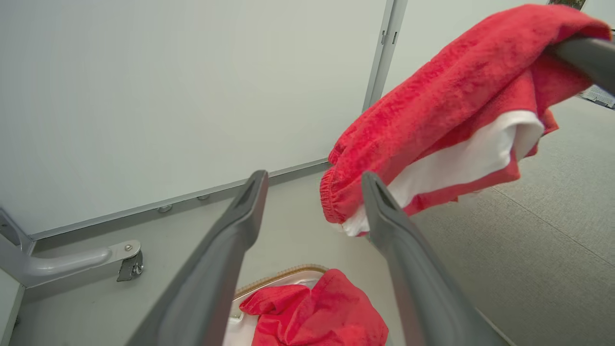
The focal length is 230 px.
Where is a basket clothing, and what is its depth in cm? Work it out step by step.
Location: (317, 317)
Opposite edges: (239, 307), (373, 307)
Size in pixels = 373 - 239 = 134 px
Actual size ≈ 22.2 cm
Depth = focal length * actual size / size in pixels = 230 * 22.2 / 134 = 38.1 cm
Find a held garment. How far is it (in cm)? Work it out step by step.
Location: (447, 105)
Opposite edges: (422, 66), (513, 180)
Size in pixels = sqrt((513 - 422)^2 + (180 - 66)^2) = 146 px
Actual size ≈ 9.7 cm
Depth = focal length * actual size / size in pixels = 230 * 9.7 / 146 = 15.3 cm
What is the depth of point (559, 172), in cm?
39.5
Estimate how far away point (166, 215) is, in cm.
68.9
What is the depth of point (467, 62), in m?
0.14
